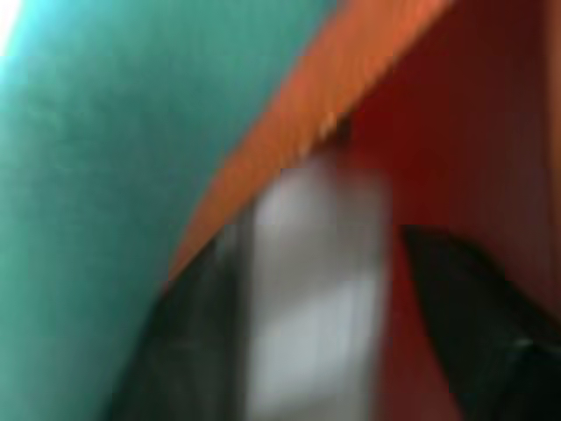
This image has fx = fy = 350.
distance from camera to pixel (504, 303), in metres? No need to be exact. 0.06 m.
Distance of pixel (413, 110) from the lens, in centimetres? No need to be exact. 10 cm.
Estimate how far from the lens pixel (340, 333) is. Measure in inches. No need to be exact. 5 in.
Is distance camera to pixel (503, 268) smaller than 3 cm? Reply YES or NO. NO.
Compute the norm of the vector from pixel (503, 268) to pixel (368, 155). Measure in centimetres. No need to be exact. 6 cm.
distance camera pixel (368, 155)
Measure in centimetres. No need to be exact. 12 cm.
